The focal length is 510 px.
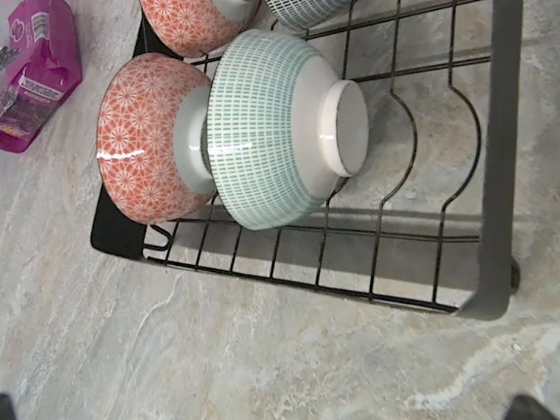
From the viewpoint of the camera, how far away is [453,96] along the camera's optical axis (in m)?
0.31

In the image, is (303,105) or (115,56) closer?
(303,105)

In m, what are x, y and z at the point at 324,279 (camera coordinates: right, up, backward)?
(0.027, -0.040, -0.345)

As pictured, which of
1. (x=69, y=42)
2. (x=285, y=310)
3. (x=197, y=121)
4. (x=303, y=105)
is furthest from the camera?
(x=69, y=42)

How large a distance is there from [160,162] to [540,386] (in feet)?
0.78

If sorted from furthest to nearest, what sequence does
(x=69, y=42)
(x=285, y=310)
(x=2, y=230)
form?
1. (x=2, y=230)
2. (x=69, y=42)
3. (x=285, y=310)

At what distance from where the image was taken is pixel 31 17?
1.991 ft

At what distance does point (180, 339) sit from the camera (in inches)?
16.43

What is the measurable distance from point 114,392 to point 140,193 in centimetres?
20.0

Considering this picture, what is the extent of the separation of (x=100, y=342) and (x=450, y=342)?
1.063ft

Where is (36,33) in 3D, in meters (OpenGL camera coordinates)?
(-0.298, 0.202, -0.590)

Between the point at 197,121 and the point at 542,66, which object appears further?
the point at 197,121

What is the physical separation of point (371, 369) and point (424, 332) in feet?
0.13

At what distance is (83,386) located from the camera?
1.593 ft

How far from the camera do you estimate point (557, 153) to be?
0.27 m

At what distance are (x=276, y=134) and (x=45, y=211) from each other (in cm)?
43.7

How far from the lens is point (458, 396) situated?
28.2 centimetres

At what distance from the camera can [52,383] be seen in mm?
518

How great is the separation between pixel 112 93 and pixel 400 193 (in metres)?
0.20

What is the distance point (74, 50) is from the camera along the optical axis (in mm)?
624

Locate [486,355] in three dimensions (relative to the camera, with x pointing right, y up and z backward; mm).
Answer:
(104, -67, -276)

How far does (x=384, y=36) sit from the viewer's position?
343mm

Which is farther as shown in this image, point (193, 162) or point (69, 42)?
point (69, 42)
